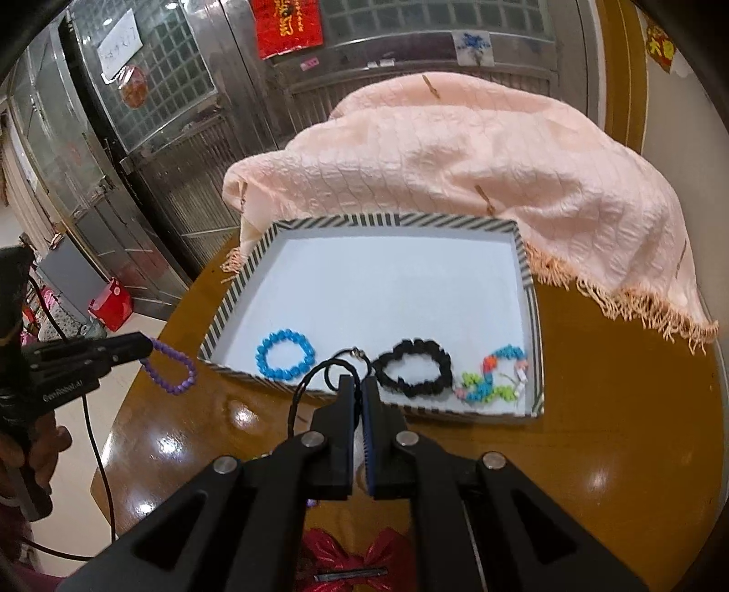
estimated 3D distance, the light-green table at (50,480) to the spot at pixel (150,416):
can't see any light-green table
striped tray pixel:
(528,282)
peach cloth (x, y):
(478,168)
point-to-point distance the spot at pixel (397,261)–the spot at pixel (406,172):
11 centimeters
